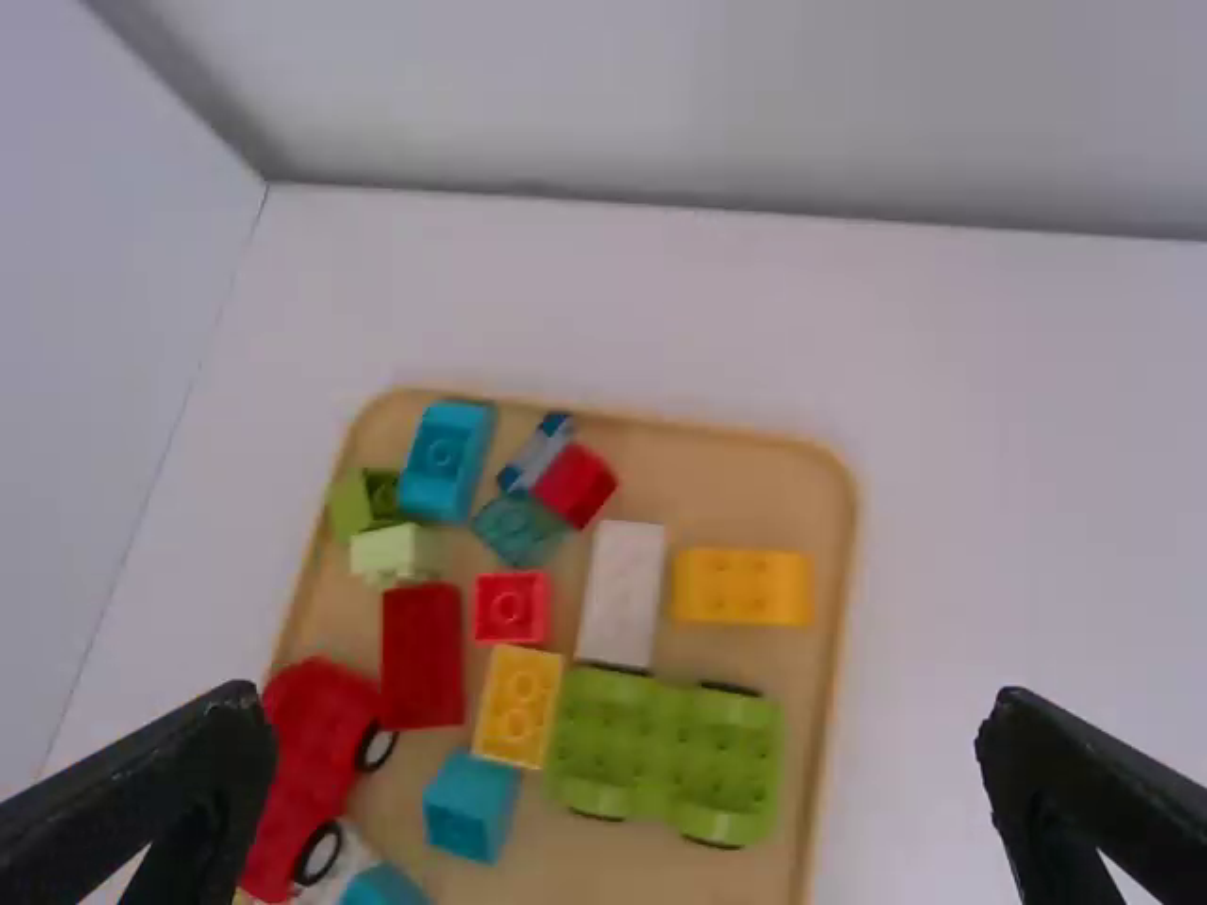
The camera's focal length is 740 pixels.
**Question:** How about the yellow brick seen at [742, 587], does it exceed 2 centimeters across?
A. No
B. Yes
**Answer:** B

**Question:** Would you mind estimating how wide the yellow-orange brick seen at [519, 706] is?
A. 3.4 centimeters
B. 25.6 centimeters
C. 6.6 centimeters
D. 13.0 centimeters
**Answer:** A

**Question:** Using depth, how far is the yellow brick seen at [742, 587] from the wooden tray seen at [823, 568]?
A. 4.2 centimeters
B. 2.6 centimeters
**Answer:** A

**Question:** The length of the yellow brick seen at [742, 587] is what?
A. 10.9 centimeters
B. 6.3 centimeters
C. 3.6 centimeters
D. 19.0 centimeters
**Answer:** B

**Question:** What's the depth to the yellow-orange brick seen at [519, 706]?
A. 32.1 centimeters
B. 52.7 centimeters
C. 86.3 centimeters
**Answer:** A

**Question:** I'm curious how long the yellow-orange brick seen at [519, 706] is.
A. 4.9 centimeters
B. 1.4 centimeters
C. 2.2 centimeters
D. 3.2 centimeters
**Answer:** A

